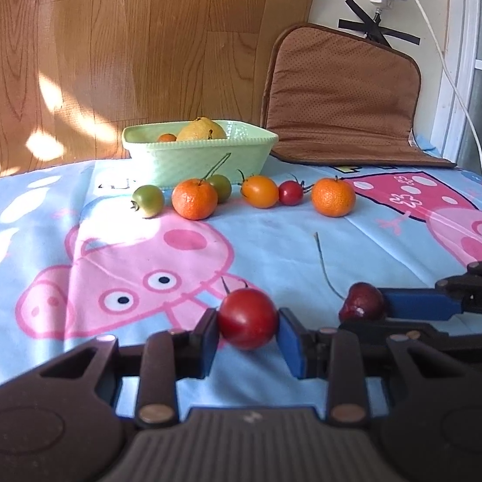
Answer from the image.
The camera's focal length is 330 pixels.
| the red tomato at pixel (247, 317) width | 28 mm |
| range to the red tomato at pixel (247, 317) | 139 mm |
